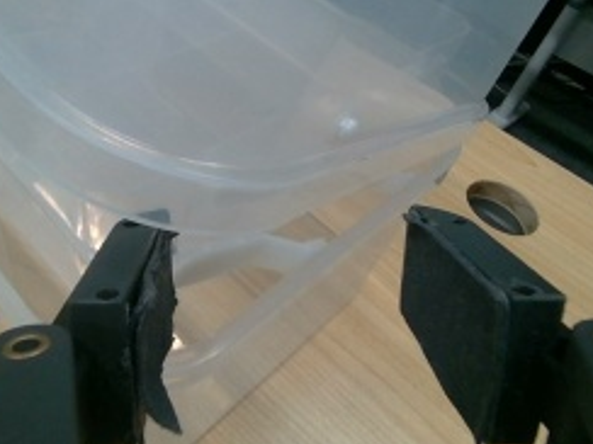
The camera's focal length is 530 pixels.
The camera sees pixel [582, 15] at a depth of 142.7 centimetres.
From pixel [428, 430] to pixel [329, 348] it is 5.6 centimetres.
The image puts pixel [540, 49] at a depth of 150.7 centimetres.
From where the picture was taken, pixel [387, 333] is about 27.3 centimetres away.
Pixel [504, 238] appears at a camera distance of 34.4 centimetres.
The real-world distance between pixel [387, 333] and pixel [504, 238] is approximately 11.9 centimetres.
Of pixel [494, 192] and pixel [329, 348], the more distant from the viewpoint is pixel [494, 192].
